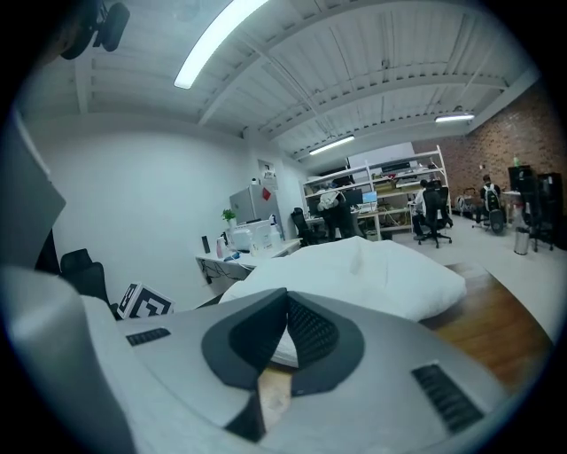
| farther one between the point at x=219, y=114 and the point at x=361, y=189 | the point at x=361, y=189 |
| nearer item, the point at x=209, y=242 vs the point at x=383, y=207 | the point at x=209, y=242 |
| which nearer the point at x=264, y=170 vs the point at x=298, y=221 | the point at x=264, y=170 |
| the point at x=388, y=123 camera depth | 237 centimetres |
| estimated 3D distance, the point at x=219, y=114 to the point at x=388, y=123 | 389 centimetres |
